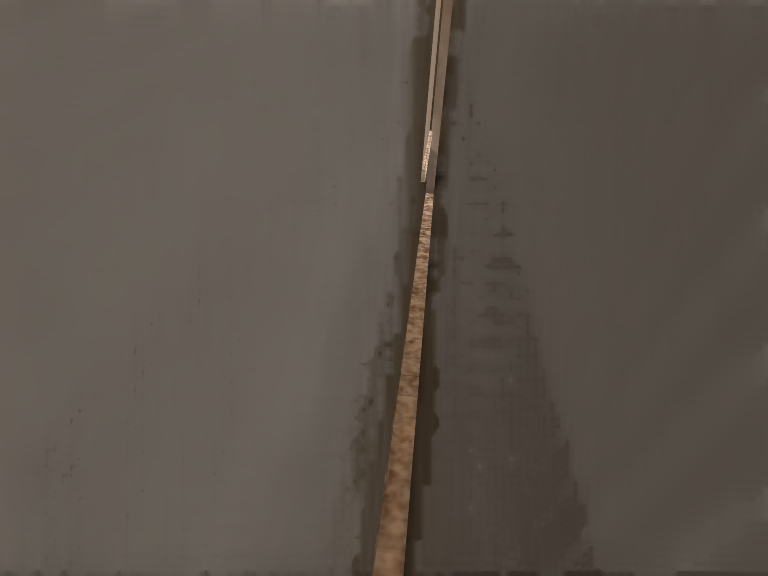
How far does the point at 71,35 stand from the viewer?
2.70 inches

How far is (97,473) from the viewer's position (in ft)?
0.275

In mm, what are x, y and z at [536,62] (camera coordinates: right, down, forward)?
(40, -59, 119)

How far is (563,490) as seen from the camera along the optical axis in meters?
0.068

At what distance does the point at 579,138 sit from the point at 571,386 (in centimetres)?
4.1

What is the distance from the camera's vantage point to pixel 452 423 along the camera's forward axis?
253 millimetres

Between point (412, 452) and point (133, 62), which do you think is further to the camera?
point (412, 452)

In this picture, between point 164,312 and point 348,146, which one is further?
point 348,146

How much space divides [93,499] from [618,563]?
86 mm

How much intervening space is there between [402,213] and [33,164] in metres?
0.907

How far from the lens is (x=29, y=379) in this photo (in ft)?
0.220

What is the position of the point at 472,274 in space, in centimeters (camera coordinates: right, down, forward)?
(4.4, -0.7, 22.5)

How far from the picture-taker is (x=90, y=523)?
3.28 inches

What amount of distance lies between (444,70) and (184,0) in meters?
4.376

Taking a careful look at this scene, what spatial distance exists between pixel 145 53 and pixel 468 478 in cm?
16.2

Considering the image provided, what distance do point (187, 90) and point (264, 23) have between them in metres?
0.055

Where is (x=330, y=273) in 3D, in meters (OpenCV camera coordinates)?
(-0.032, -0.009, 0.277)

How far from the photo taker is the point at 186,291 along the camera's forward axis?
109mm

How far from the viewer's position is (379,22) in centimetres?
37.6

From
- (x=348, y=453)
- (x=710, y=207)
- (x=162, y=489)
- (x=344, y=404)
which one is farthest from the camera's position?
(x=348, y=453)

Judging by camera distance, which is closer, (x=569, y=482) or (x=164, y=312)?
(x=569, y=482)

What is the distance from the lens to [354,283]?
14.88 inches

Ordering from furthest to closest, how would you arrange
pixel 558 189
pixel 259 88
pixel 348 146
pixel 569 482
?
pixel 348 146
pixel 259 88
pixel 558 189
pixel 569 482
